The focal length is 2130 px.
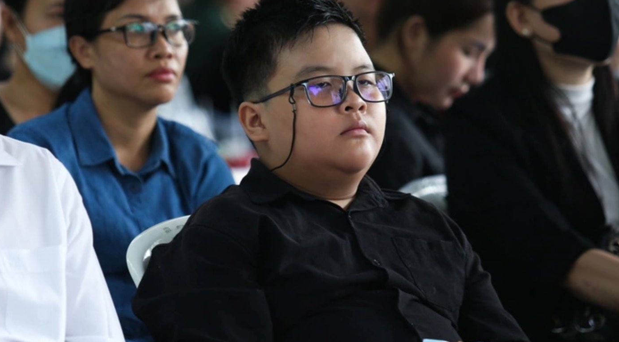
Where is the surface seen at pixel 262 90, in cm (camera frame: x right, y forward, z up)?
(-10, 447, 17)

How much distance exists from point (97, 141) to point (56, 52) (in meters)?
1.77

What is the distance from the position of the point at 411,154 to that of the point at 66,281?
2804 millimetres

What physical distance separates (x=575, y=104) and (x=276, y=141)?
72.2 inches

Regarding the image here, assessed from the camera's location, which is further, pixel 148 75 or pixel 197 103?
pixel 197 103

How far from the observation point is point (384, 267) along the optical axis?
13.8ft

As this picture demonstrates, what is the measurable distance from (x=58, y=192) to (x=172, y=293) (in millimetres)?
350

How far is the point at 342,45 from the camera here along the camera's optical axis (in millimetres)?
4400

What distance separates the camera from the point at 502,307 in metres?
4.51

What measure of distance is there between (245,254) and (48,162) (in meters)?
0.48

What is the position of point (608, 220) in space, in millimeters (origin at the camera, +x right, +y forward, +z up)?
(822, 5894, -136)

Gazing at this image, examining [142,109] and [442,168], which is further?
[442,168]

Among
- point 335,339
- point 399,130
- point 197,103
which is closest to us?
point 335,339

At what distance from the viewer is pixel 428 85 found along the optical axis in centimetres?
756

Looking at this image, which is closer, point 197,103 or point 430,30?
point 430,30

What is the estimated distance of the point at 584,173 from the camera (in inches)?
229

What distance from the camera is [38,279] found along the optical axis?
397 cm

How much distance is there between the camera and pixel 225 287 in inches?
156

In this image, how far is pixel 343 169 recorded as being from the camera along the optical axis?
4307mm

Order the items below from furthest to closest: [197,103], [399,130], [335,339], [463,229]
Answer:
[197,103] > [399,130] > [463,229] > [335,339]

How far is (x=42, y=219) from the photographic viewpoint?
410 centimetres

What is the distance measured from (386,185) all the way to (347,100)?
7.00ft

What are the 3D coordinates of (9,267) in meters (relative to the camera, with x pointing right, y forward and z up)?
(-0.55, 3.91, -0.18)
